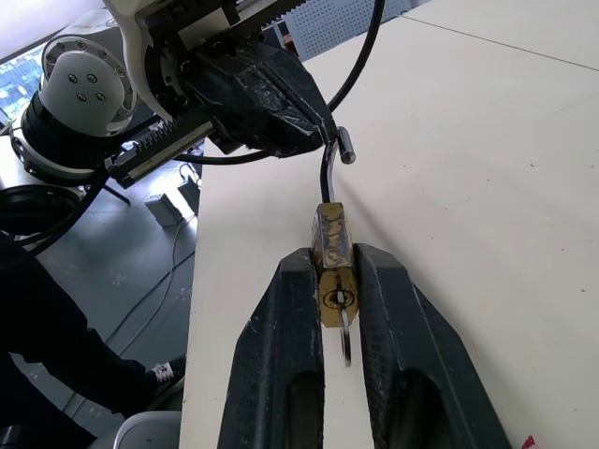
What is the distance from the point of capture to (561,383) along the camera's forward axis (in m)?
0.15

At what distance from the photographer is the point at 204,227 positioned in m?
0.36

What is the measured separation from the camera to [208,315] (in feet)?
0.88

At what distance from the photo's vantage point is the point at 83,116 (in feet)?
0.72

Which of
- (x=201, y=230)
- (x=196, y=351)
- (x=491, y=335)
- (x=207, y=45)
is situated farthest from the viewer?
(x=201, y=230)

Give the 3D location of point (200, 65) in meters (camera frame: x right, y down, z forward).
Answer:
(-0.033, -0.055, 0.126)

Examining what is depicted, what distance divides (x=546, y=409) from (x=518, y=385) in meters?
0.01

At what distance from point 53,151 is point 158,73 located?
0.446 ft

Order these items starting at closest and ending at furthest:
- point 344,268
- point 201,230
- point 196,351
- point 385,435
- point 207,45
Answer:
1. point 385,435
2. point 344,268
3. point 207,45
4. point 196,351
5. point 201,230

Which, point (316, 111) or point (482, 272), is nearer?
point (316, 111)

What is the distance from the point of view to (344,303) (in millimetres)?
92

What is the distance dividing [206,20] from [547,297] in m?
0.20

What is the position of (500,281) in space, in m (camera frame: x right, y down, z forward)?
(0.111, 0.031, 0.199)

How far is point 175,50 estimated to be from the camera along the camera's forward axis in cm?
12.9

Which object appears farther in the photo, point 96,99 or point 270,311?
point 96,99

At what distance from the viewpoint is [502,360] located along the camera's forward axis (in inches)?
6.68

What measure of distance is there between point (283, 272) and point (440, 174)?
0.770 ft

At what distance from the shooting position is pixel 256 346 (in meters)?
0.07

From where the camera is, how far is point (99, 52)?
0.642ft

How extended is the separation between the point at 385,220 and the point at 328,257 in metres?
0.19

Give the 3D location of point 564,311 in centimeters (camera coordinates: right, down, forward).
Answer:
(12.8, 4.1, 17.4)

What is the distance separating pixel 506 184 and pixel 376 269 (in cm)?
21.2

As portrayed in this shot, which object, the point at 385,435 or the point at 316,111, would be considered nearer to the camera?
the point at 385,435
